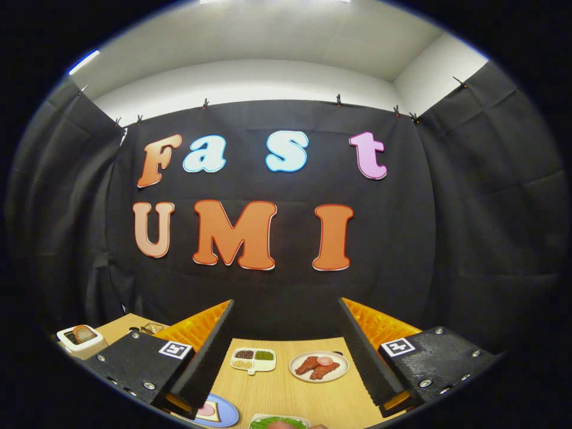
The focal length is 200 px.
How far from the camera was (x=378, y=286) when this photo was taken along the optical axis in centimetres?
72.9

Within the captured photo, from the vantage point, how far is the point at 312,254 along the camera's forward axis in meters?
0.76

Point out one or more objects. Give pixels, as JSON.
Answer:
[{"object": "blue plate", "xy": [226, 415]}, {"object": "browned slice", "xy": [83, 333]}, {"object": "leafy greens", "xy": [266, 422]}, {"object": "wooden table", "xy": [288, 390]}]

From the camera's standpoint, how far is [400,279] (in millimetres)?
727

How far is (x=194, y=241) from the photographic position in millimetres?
797

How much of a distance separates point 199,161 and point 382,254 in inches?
38.63

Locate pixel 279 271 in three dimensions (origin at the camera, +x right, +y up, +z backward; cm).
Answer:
(-2.6, -26.5, -75.5)

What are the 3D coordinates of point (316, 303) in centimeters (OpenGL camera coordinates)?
(12.7, -42.2, -72.5)

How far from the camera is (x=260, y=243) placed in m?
0.77

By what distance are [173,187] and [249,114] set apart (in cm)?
58.5

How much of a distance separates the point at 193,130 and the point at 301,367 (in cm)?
132.3

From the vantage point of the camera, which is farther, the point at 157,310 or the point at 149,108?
the point at 149,108

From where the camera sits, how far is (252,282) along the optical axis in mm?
753

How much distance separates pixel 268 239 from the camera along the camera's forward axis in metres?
0.78

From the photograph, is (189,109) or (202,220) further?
(189,109)

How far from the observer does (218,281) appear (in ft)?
2.50

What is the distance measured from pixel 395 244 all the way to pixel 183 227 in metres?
0.96

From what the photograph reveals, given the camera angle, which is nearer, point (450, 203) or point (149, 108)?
point (450, 203)
